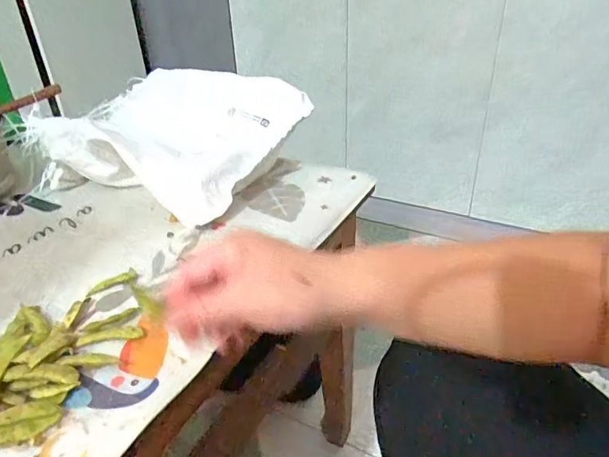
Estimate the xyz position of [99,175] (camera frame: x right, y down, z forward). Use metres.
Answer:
(-0.249, -0.065, 0.562)

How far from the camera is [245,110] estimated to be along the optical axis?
0.653 m

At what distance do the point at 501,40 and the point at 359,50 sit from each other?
0.303 meters

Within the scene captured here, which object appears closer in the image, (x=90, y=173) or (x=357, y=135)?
(x=90, y=173)

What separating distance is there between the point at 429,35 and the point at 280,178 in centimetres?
51.5

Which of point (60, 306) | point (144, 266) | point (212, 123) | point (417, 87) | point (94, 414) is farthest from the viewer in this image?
point (417, 87)

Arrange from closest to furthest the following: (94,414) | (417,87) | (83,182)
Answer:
(94,414) → (83,182) → (417,87)

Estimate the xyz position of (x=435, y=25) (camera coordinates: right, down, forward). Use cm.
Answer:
(23.8, -36.9, 84.0)

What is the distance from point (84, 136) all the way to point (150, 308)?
248mm

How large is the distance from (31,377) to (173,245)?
18.2cm

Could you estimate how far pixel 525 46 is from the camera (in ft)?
2.794

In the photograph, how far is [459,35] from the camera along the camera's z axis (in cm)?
88.7

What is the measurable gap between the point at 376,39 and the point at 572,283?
76.5 cm

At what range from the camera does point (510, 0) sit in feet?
2.292

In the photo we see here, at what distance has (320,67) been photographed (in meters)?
1.122

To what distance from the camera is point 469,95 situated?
1087mm

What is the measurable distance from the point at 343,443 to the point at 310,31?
83.7cm

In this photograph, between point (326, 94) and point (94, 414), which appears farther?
point (326, 94)

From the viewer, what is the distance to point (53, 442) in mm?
278

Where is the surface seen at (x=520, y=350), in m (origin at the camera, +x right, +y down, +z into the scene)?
(0.149, 0.084, 0.319)

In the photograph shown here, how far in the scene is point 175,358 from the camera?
1.070 feet

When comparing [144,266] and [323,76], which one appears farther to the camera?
[323,76]

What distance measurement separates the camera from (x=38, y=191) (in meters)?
0.577
